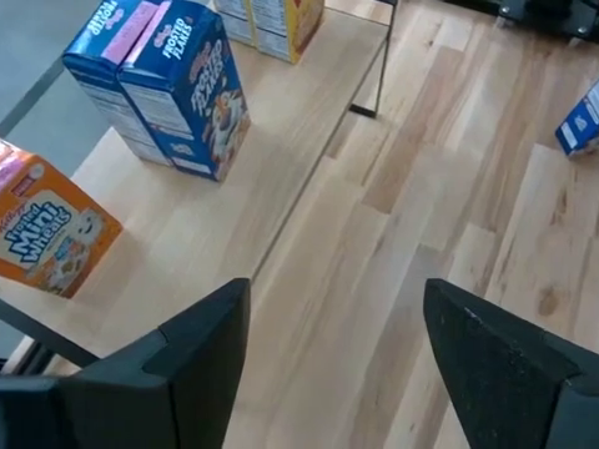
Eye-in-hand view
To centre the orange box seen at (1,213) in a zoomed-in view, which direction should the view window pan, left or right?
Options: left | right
left
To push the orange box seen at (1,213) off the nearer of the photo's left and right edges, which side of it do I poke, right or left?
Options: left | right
right
